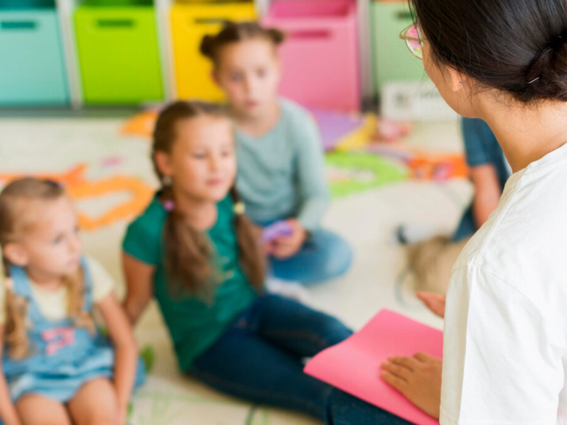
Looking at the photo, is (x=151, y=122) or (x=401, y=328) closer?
(x=401, y=328)

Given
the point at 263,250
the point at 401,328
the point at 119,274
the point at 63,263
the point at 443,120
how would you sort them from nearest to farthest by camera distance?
1. the point at 401,328
2. the point at 63,263
3. the point at 263,250
4. the point at 119,274
5. the point at 443,120

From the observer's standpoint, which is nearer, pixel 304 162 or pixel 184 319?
pixel 184 319

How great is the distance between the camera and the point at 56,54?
298 cm

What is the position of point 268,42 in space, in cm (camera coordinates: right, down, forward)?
(-3, -38, 170)

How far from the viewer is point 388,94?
2.66 m

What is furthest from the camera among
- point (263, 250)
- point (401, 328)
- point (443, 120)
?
point (443, 120)

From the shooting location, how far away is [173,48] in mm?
2895

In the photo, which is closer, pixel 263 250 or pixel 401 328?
pixel 401 328

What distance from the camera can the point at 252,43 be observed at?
168 centimetres

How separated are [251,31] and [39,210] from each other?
2.22 ft

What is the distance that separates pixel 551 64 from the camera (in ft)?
2.36

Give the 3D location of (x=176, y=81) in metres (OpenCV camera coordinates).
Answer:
(-0.41, -0.50, 2.94)

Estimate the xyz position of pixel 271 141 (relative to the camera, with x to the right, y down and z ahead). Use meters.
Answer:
(-0.03, -0.16, 1.75)

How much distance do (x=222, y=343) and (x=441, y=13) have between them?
2.79ft

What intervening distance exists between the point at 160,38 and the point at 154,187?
0.84 metres

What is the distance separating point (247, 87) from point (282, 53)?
1115 mm

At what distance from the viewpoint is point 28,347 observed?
1297 mm

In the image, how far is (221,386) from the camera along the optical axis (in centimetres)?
141

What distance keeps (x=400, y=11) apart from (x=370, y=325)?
6.38 feet

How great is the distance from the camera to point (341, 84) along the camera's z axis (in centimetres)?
277

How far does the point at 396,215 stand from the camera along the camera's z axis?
207cm

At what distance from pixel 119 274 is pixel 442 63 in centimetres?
124
